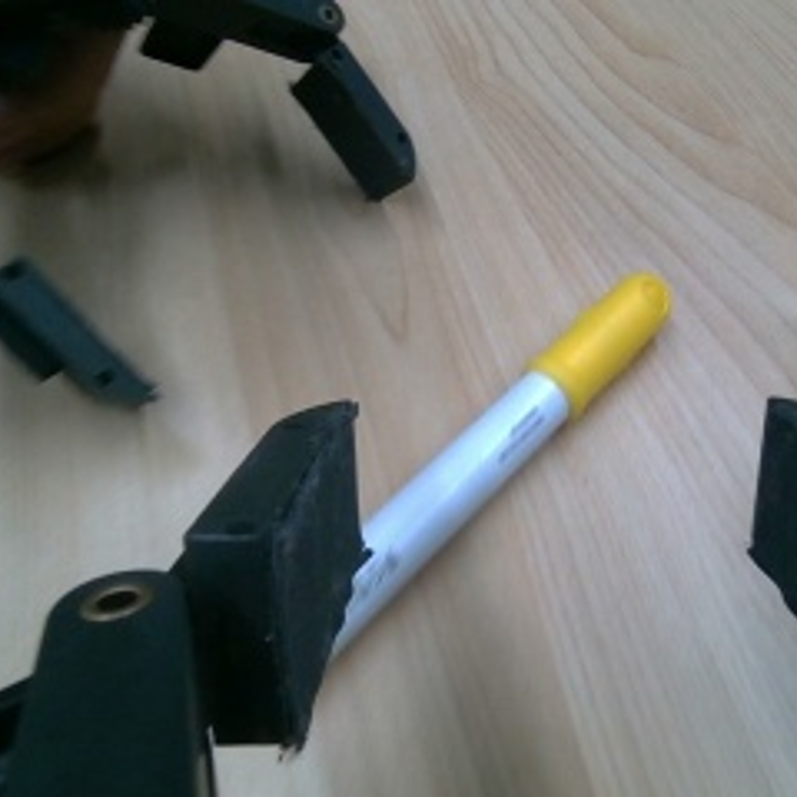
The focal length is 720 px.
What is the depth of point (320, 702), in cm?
14.1
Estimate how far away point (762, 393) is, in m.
0.187
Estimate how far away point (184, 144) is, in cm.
23.1
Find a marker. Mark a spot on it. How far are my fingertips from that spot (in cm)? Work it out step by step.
Where the fingertips would meet: pixel (554, 441), depth ≈ 11.2 cm
Marker: pixel (572, 370), depth ≈ 16.9 cm
Forward = object depth - fingertip depth = 16.9 - 11.2 = 5.7 cm
Right of the fingertips ≈ 0.9 cm
Down from the fingertips ≈ -1.3 cm
Distance = √(forward² + right² + down²) = √(5.7² + 0.9² + (-1.3)²) = 5.9 cm
